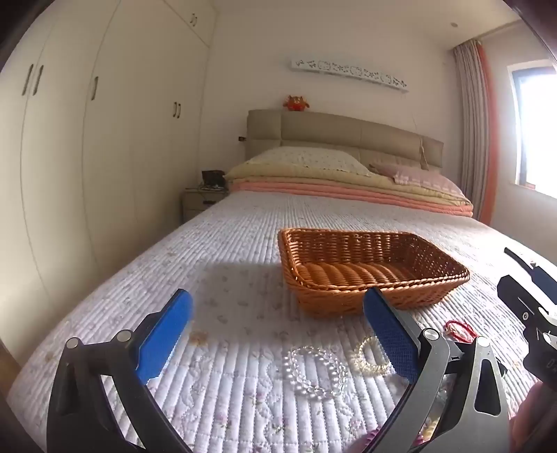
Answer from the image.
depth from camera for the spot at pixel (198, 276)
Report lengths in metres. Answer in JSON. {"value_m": 0.311}
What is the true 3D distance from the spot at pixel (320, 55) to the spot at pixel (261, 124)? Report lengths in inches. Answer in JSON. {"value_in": 37.8}
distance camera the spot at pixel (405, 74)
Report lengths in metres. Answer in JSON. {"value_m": 1.448}
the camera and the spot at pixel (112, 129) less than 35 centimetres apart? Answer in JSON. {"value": false}
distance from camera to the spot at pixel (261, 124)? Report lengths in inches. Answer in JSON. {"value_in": 63.6}
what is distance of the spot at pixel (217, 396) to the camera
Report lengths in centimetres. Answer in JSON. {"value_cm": 13.4}
